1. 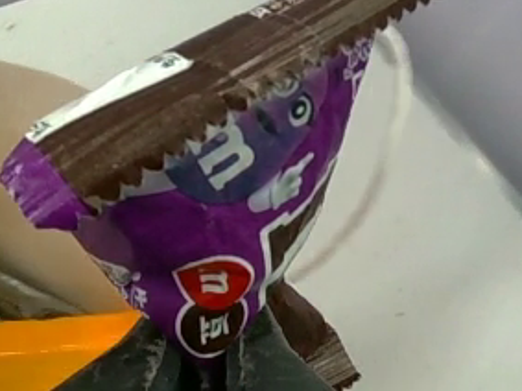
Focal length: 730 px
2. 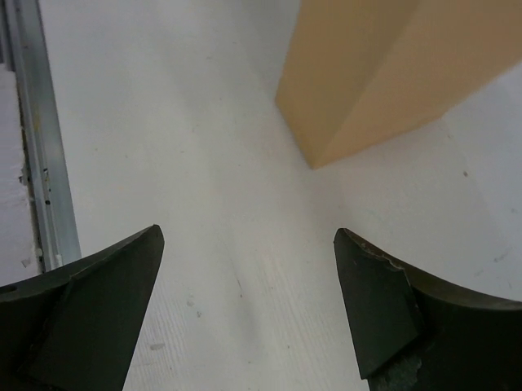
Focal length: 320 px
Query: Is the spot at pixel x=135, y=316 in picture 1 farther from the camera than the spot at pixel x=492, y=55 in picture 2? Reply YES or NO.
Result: YES
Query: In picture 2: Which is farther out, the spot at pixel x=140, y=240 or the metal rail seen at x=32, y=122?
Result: the metal rail seen at x=32, y=122
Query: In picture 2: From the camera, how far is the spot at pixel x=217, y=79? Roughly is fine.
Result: 426 mm
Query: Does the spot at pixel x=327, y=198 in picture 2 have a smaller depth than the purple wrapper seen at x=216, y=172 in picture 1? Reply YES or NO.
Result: NO
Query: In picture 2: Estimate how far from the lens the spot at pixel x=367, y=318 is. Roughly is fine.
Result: 105 mm
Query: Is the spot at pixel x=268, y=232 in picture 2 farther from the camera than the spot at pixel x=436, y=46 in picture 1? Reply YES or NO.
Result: NO
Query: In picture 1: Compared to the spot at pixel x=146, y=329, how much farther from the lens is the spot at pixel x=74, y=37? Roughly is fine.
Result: 496 mm
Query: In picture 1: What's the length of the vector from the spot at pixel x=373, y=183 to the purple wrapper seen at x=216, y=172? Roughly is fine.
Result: 567 mm
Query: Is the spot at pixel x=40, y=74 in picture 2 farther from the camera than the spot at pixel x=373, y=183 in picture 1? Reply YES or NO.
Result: NO
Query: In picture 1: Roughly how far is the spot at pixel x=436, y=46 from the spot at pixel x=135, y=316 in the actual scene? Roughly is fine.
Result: 532 mm
